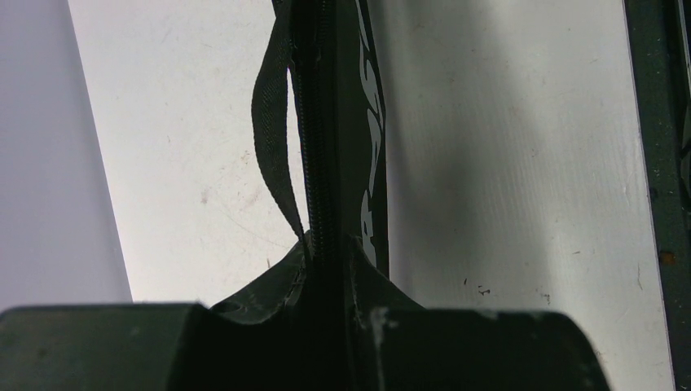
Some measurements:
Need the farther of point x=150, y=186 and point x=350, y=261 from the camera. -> point x=150, y=186
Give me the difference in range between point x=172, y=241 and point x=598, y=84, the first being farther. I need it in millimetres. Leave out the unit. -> 292
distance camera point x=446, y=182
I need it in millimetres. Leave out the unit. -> 284
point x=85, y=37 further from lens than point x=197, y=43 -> Yep
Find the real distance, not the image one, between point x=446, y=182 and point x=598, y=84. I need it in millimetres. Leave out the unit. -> 117
